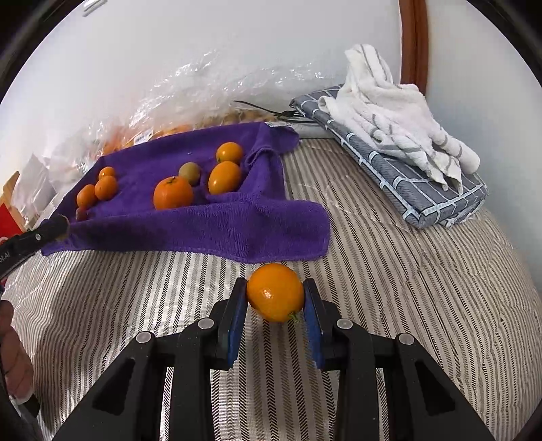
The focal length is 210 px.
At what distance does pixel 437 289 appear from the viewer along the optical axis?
0.125 meters

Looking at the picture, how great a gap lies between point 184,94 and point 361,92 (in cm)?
34.4

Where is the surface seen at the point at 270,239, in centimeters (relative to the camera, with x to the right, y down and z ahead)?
(-0.4, 0.6, 15.3)

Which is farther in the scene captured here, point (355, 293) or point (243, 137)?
point (243, 137)

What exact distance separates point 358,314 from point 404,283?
0.158ft

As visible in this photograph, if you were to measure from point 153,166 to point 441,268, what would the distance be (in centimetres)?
39.6

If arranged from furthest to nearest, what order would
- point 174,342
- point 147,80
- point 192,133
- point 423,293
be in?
point 147,80 → point 192,133 → point 423,293 → point 174,342

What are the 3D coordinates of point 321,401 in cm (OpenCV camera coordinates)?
(2.6, 9.5, 8.5)

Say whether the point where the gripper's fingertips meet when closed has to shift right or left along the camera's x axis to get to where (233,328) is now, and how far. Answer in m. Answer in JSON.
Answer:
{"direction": "left", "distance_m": 0.018}

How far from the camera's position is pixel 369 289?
135 mm

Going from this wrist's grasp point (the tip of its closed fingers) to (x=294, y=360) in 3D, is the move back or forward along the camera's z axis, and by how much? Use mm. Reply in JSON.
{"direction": "back", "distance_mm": 24}

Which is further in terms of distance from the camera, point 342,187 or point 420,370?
point 342,187

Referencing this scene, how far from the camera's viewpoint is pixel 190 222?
0.151 m

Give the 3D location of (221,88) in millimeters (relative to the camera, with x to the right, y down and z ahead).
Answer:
(-104, -272, 323)

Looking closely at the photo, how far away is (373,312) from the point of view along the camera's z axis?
0.121m

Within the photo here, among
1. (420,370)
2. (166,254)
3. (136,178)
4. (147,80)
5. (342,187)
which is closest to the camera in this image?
(420,370)

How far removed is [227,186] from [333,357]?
6.88 inches

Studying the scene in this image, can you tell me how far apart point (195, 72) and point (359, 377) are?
47.9 cm

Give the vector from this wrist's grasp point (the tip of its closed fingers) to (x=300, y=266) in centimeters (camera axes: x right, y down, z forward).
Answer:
(1.8, -1.0, 2.4)

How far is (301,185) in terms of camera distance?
22.6cm

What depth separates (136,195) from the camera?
22.9 cm

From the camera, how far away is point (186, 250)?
0.549 feet

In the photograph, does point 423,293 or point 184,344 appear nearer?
point 184,344

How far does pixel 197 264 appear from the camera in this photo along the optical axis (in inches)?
6.26

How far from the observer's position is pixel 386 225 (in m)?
0.176

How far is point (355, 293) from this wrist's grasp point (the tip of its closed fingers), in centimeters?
5.5

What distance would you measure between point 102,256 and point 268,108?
0.379 m
